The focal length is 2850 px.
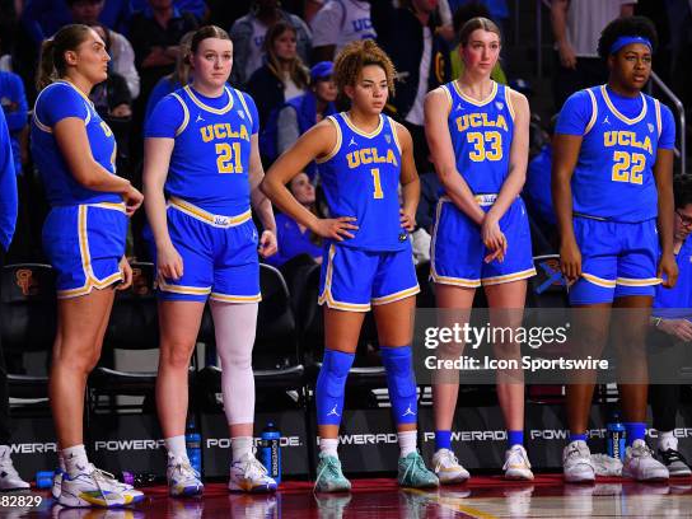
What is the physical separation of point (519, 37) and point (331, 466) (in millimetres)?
12663

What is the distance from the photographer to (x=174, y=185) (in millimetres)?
12717

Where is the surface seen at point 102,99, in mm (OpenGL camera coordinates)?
(-1543, 1011, -18043)

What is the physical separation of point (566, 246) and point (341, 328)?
55.4 inches

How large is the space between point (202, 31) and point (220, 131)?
0.47 meters

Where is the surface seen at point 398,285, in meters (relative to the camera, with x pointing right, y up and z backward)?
(0.24, -0.12, -13.09)

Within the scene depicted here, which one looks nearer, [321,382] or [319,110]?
[321,382]

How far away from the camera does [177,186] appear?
12694mm

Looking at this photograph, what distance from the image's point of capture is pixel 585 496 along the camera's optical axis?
12.3 meters

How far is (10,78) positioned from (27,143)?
0.49 meters

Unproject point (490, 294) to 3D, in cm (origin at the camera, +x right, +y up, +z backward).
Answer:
(70, -17, -1378)

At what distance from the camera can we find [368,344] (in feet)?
52.4

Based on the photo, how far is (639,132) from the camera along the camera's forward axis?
45.9ft

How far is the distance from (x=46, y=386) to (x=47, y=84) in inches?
90.5

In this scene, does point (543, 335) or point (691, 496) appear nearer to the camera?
point (691, 496)

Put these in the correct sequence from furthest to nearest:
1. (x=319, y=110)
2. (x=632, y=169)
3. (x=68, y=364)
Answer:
(x=319, y=110) → (x=632, y=169) → (x=68, y=364)

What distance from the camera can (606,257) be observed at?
1384 cm

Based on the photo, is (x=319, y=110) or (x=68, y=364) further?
(x=319, y=110)

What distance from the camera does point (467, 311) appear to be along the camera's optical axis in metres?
13.7

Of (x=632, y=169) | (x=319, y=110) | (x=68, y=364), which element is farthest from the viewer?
(x=319, y=110)

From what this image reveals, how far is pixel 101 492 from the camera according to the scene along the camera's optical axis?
11.7 m

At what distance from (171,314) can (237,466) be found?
77 centimetres

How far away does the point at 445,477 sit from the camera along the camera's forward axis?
43.9ft
